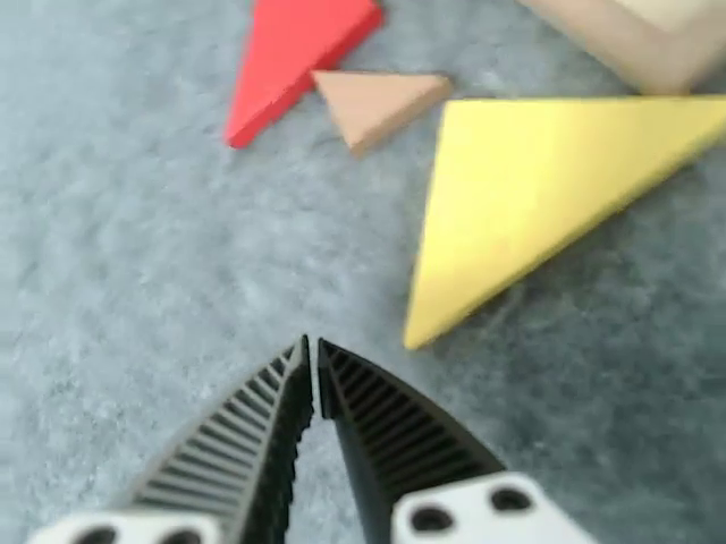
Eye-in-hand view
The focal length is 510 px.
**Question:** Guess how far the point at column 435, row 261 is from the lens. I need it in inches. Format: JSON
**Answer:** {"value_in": 5.7}

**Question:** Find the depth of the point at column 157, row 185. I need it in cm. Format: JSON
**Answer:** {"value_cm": 20.9}

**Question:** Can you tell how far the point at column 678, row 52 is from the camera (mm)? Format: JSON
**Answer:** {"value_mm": 119}

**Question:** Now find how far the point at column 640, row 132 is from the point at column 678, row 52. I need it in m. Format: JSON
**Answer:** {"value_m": 0.020}

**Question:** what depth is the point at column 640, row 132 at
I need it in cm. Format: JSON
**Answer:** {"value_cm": 12.2}

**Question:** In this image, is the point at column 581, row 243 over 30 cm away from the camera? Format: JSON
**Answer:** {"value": false}

